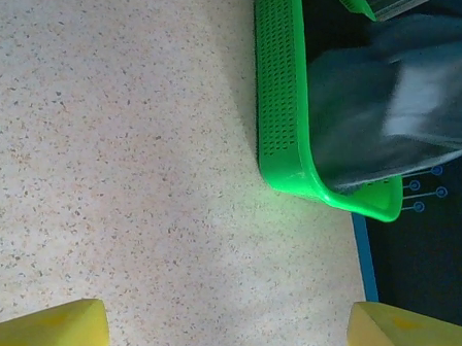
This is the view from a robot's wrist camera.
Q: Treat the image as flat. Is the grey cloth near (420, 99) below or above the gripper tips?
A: Above.
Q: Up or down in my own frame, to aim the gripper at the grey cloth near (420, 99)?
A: Down.
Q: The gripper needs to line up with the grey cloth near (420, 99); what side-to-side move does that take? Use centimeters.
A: Right: 18.6 centimeters.
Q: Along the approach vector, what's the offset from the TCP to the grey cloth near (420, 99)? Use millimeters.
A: 315 millimeters.
